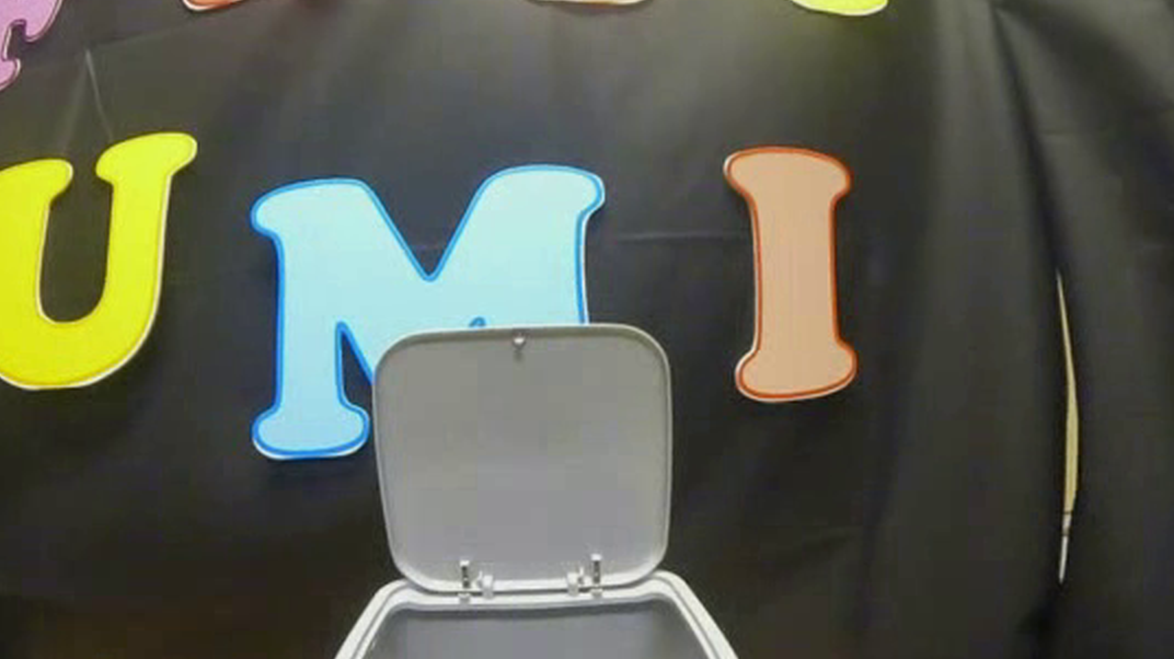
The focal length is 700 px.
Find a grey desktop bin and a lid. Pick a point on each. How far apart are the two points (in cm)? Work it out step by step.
Grey desktop bin: pixel (539, 636), depth: about 44.8 cm
Lid: pixel (520, 410), depth: about 43.1 cm
Gap across the image: about 17.1 cm
Depth gap = 44.8 - 43.1 = 1.7 cm
Distance = sqrt(gap across the image^2 + depth gap^2) = sqrt(17.1^2 + 1.7^2) = 17.2 cm
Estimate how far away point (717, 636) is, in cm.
33.9
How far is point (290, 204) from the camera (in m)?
0.598
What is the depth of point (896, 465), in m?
0.753
